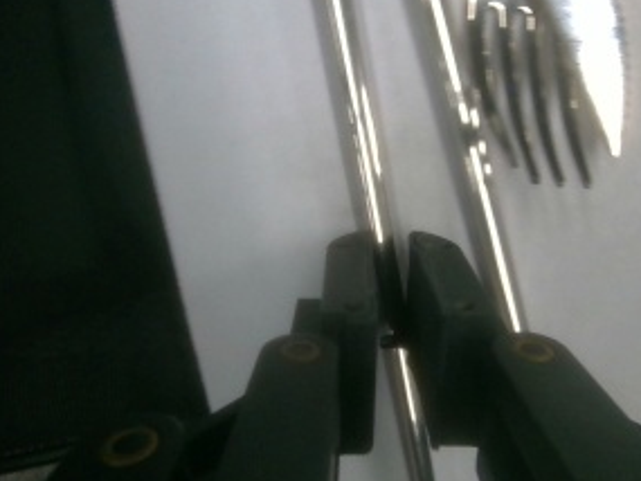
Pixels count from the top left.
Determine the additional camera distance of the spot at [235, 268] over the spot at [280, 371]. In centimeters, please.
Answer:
Roughly 4.7 cm
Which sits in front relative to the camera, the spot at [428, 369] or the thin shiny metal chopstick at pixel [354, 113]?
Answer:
The spot at [428, 369]
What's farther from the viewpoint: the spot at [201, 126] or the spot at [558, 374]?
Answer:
The spot at [201, 126]
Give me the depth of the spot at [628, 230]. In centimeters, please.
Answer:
Roughly 11.1 cm
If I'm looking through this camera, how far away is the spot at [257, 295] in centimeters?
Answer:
Roughly 11.1 cm
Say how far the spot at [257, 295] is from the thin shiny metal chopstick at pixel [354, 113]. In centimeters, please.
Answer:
Roughly 4.6 cm
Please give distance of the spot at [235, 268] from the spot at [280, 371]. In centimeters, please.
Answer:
Roughly 5.0 cm
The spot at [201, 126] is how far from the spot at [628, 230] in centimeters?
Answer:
Roughly 10.1 cm
